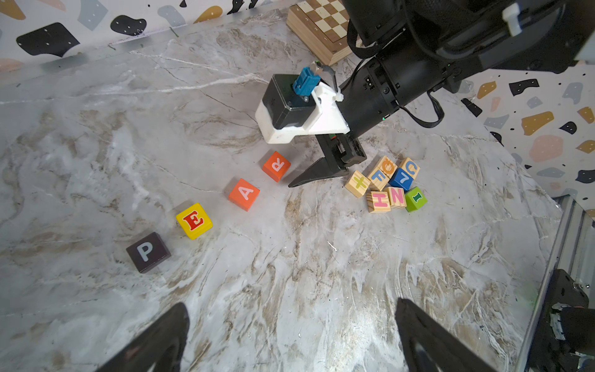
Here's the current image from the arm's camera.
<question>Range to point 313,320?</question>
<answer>Approximately 257 millimetres</answer>
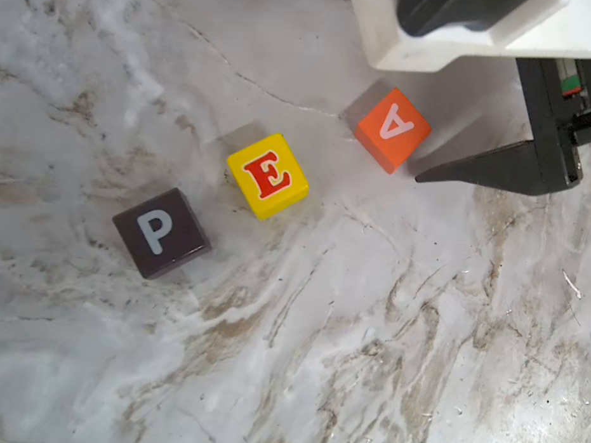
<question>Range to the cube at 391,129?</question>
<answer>Approximately 218 millimetres</answer>
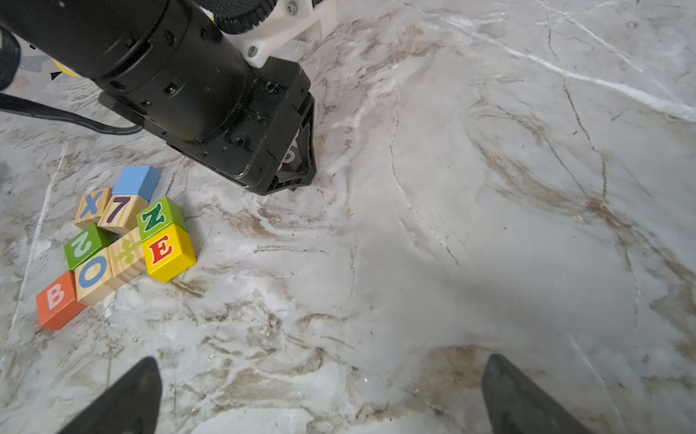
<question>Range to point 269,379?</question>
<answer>Approximately 202 millimetres</answer>
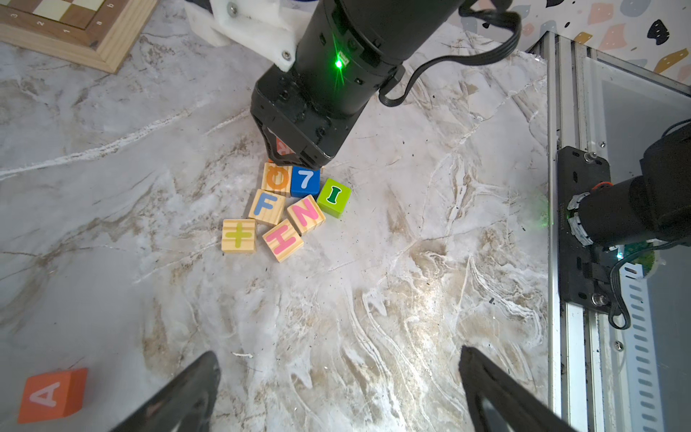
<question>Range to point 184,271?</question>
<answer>Approximately 231 millimetres</answer>
